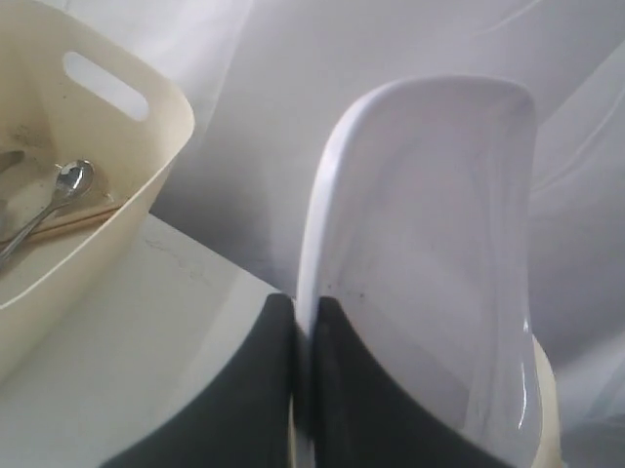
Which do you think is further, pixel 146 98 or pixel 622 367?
pixel 622 367

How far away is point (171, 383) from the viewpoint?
38.0 cm

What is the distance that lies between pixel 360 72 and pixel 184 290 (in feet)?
0.813

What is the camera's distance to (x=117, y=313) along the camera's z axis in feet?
1.302

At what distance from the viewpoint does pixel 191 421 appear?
0.226ft

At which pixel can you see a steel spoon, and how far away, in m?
[68, 186], 0.411 m

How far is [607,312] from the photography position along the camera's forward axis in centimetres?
49.0

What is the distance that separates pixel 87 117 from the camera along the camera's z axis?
16.06 inches

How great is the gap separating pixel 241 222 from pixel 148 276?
13.2 cm

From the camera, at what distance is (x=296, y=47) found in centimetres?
40.7

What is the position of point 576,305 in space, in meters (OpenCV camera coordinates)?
(0.270, 0.092, 0.495)

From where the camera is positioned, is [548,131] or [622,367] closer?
[548,131]

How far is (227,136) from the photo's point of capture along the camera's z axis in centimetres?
48.3

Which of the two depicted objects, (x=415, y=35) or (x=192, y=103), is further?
(x=192, y=103)

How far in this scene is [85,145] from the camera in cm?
42.6

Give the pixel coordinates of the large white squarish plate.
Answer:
[430,245]

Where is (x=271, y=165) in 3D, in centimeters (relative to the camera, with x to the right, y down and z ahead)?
(-4.0, -5.1, 48.8)

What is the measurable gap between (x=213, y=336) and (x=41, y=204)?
0.606 feet

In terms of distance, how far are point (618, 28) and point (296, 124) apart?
25.9 centimetres
